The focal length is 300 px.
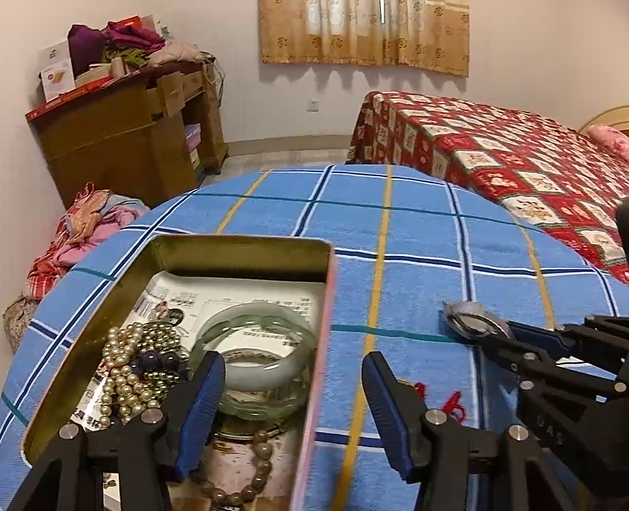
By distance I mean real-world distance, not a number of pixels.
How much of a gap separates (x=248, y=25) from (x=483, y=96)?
1.79m

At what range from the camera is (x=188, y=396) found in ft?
0.26

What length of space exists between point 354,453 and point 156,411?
0.11 m

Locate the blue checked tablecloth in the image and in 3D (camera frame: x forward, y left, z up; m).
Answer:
[410,247], at (0.258, -0.086, 0.008)

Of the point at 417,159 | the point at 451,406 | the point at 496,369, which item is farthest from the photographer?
the point at 417,159

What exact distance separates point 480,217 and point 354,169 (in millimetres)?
174

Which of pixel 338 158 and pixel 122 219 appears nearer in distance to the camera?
pixel 122 219

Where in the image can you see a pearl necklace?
(128, 373)

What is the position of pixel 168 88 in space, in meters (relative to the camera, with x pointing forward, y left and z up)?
(0.885, 0.522, 0.634)

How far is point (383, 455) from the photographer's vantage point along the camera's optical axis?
12.9 centimetres

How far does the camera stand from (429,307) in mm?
209

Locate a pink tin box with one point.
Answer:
(235,247)

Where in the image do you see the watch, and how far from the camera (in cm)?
(476, 322), 17.5 cm

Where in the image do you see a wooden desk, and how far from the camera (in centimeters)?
(128,140), 89.1 centimeters

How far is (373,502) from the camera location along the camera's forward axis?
0.11 metres

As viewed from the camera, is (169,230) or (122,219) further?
(122,219)

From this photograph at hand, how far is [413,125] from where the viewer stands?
730 mm

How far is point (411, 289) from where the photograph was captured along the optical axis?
0.22 meters

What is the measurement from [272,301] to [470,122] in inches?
34.12

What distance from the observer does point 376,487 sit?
0.12 metres

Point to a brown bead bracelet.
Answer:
[250,478]

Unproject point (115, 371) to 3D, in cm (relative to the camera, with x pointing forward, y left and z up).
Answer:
(13.4, 11.4, -6.5)

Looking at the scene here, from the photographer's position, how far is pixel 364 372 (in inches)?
4.33
